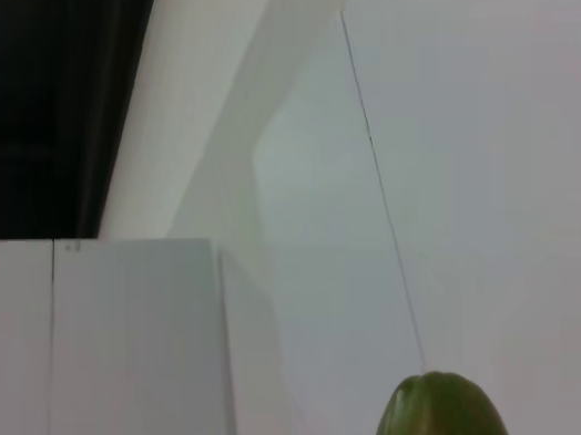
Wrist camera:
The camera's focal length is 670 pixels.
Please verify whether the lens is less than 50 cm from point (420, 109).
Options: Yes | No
No

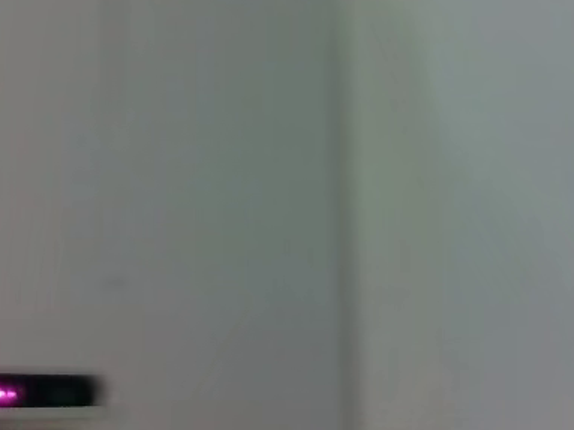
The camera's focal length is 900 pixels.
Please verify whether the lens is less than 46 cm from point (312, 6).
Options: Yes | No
No

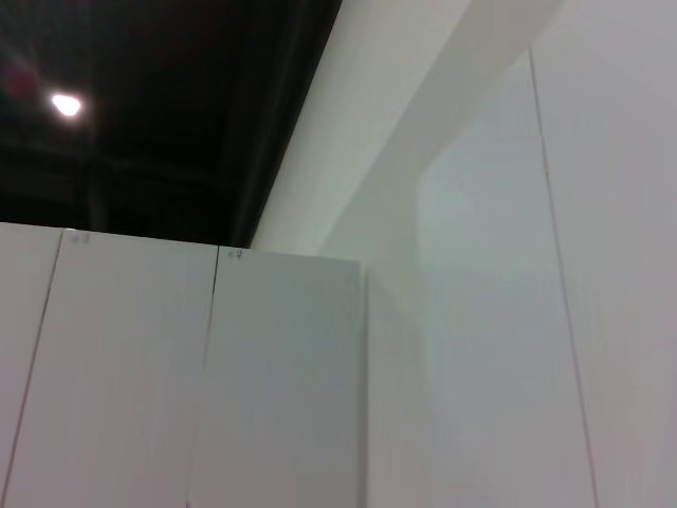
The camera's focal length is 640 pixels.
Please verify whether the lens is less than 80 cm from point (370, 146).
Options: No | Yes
No

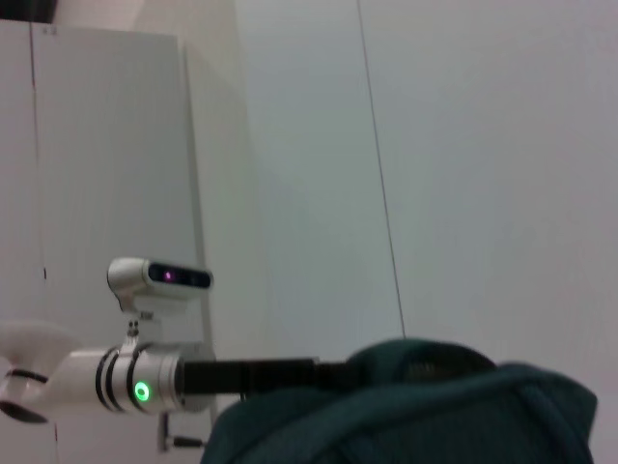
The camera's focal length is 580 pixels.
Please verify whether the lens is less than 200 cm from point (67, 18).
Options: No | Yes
No

